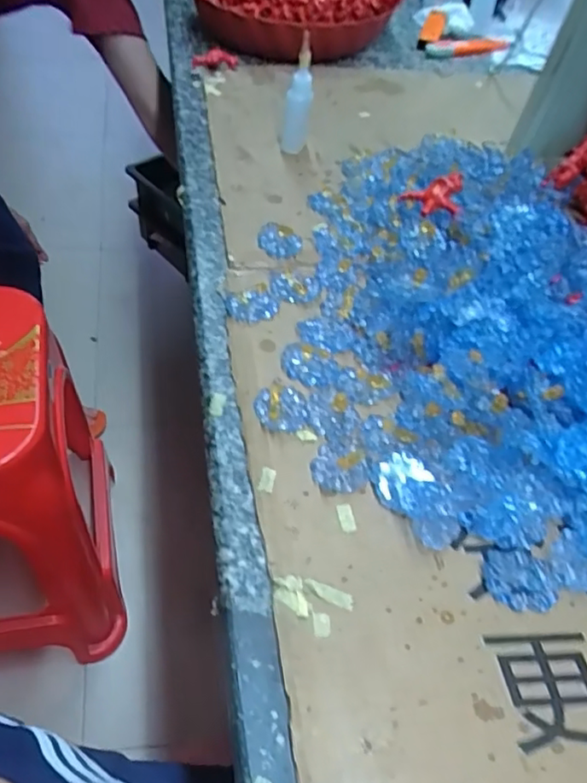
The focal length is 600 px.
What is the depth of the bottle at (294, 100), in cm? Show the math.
Edge pixels: (309, 31), (289, 154)
Real span ~ 10.6 cm
Apparent span = sqrt((309 - 289)**2 + (154 - 31)**2) = 125 px
Distance from the camera = focal length * real span / apparent span = 600 * 10.6 / 125 = 50.9 cm
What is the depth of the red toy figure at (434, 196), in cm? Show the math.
Edge pixels: (398, 200), (462, 175)
Real span ~ 5.1 cm
Apparent span = sqrt((462 - 398)**2 + (200 - 175)**2) = 69 px
Distance from the camera = focal length * real span / apparent span = 600 * 5.1 / 69 = 44.3 cm
